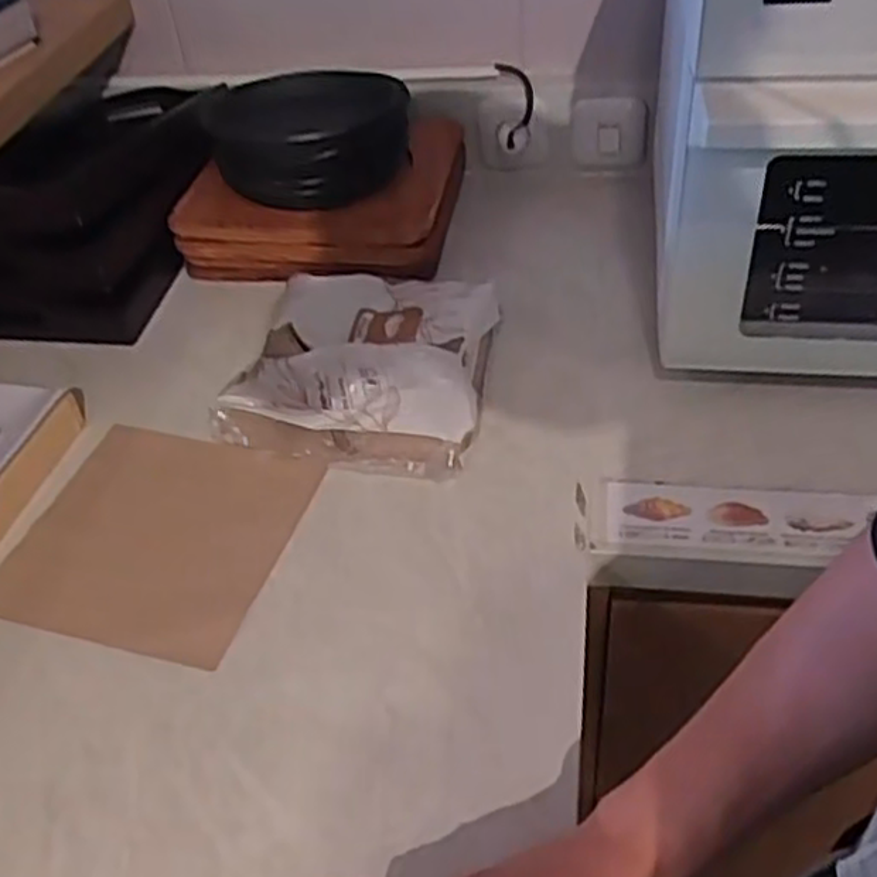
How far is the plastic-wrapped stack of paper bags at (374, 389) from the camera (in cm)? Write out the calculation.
Endpoints: (215, 404), (481, 402)
Real size ≈ 23.1 cm
Size in the image = √((481 - 215)² + (404 - 402)²) = 266 px
Focal length ≈ 930 px
Distance from the camera = focal length × real size / size in the image = 930 × 23.1 / 266 = 80.8 cm
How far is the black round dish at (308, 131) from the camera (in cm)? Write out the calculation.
Endpoints: (205, 124), (409, 124)
Real size ≈ 20.9 cm
Size in the image = 409 - 205 = 204 px
Distance from the camera = focal length × real size / size in the image = 930 × 20.9 / 204 = 95.3 cm
